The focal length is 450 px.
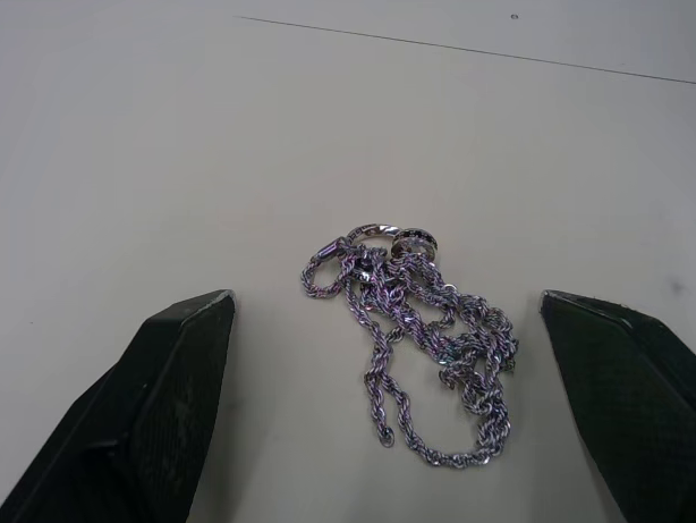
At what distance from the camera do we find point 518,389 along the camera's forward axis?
3.61 inches

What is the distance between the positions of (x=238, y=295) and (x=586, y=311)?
0.244 ft

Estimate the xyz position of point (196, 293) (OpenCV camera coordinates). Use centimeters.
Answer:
(-3.6, 0.8, 10.6)

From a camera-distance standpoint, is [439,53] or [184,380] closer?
[184,380]

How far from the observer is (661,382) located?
6.2 centimetres

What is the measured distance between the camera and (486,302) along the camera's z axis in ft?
0.334

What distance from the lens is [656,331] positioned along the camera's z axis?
0.070 metres

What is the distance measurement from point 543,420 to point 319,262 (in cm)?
6.0

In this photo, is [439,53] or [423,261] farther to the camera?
[439,53]

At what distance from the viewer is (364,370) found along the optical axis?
95 mm

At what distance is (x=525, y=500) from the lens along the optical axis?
0.079m

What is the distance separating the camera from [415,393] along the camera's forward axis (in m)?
0.092

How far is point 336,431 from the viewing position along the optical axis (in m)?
0.087

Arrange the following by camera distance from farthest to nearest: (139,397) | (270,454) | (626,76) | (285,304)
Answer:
1. (626,76)
2. (285,304)
3. (270,454)
4. (139,397)

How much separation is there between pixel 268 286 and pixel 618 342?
73 millimetres

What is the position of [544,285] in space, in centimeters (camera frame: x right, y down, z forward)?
(4.7, 0.6, 10.7)

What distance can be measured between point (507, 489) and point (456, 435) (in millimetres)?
13
